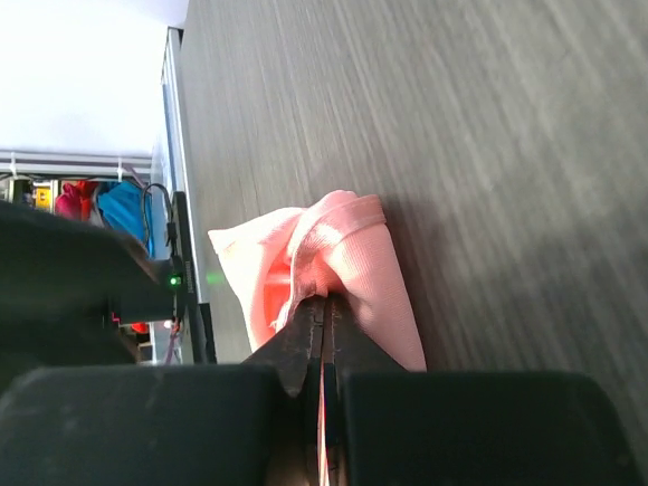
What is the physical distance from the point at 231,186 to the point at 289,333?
0.697 ft

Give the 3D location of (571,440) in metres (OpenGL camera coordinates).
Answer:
(0.018, -0.014, -0.031)

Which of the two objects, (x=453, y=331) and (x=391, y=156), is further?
(x=391, y=156)

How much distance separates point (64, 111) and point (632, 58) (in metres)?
0.70

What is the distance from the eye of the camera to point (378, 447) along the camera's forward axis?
3.2 cm

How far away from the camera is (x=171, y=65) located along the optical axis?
51.5 centimetres

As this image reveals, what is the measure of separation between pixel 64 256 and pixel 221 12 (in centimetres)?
26.5

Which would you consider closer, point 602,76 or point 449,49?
point 602,76

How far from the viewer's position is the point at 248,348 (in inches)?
10.87

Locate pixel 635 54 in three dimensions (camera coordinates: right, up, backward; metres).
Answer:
(0.050, 0.030, -0.069)

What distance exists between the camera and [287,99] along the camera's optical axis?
0.20 metres

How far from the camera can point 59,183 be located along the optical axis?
71.7 cm

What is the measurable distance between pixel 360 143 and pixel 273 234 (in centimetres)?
4.2

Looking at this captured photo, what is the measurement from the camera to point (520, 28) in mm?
88

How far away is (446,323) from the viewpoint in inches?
4.36

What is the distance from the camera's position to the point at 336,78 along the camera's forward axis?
0.522ft

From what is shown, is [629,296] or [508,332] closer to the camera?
[629,296]

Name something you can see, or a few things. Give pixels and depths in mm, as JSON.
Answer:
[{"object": "napkin", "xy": [350, 259], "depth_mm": 119}]
